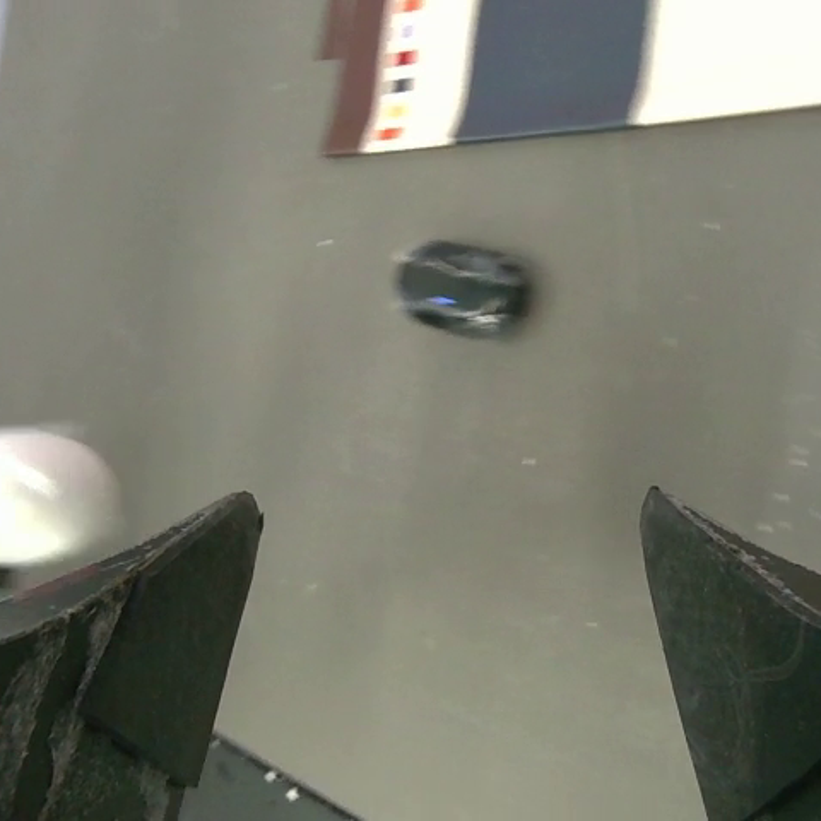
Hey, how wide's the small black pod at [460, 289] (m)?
0.039 m.
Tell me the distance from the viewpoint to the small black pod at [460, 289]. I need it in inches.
11.4 in.
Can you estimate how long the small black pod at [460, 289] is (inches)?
2.4 in.
